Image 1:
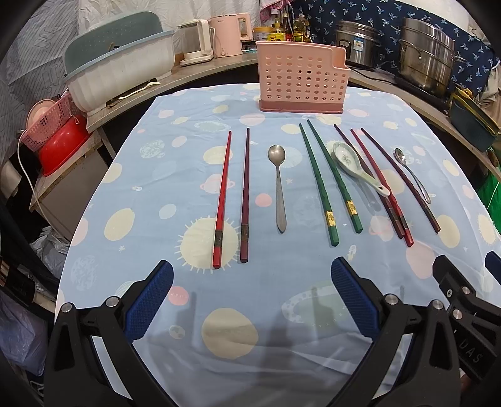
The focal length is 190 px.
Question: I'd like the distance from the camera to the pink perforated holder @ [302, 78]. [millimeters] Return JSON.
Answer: {"answer_mm": 298}

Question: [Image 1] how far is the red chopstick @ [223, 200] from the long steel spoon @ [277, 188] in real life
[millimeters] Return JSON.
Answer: {"answer_mm": 68}

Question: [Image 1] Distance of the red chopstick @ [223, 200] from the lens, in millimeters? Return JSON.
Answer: {"answer_mm": 227}

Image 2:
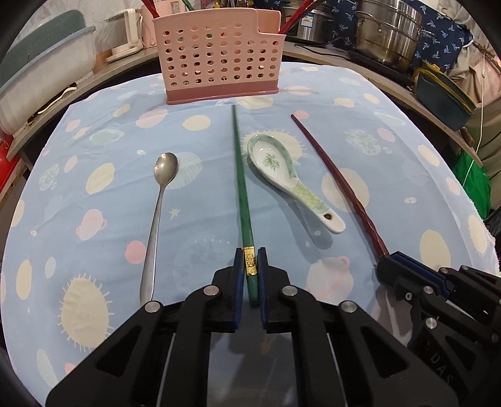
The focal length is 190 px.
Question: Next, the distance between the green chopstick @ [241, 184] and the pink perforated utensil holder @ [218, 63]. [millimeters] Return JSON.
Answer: {"answer_mm": 193}

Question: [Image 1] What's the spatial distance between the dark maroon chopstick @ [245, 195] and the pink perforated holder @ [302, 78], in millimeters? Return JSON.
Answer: {"answer_mm": 258}

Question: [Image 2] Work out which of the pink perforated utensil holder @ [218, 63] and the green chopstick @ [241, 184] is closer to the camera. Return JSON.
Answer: {"answer": "green chopstick"}

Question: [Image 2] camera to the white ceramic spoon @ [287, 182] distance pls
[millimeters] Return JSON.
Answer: {"answer_mm": 158}

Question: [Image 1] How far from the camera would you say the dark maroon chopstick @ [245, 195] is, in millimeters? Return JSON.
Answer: {"answer_mm": 228}

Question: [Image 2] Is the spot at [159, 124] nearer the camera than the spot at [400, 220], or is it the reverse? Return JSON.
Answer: {"answer": "spot at [400, 220]"}

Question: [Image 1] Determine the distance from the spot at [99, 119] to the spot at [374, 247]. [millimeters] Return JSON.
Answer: {"answer_mm": 630}

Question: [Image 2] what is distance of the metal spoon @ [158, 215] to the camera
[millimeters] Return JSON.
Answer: {"answer_mm": 146}

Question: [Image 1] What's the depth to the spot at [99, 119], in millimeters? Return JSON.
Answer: {"answer_mm": 360}

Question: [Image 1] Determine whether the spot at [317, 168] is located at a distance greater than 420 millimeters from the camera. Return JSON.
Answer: {"answer": false}

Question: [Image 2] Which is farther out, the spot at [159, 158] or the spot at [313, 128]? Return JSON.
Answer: {"answer": "spot at [313, 128]"}

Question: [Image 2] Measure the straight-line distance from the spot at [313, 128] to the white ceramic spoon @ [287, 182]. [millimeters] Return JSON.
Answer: {"answer_mm": 106}

